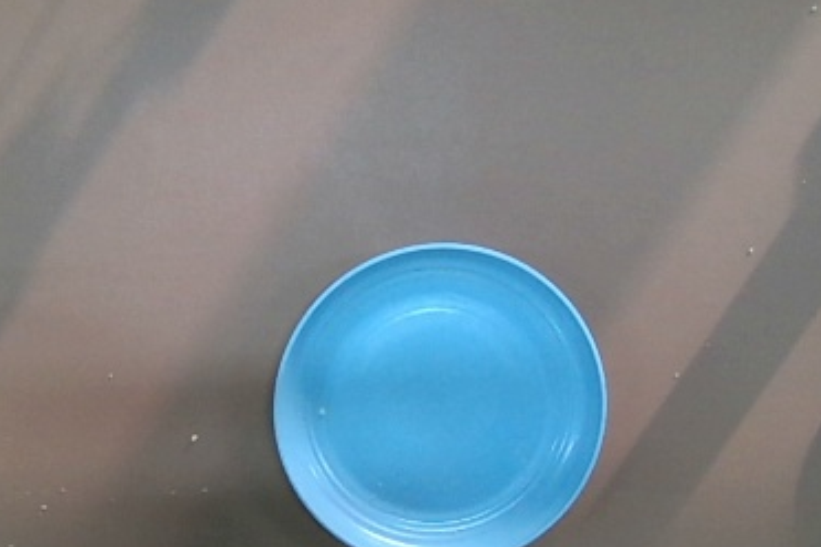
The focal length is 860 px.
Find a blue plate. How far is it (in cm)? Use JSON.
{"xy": [438, 387], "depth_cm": 52.8}
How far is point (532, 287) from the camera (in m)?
0.509
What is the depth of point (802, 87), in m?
0.519
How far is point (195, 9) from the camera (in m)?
0.497
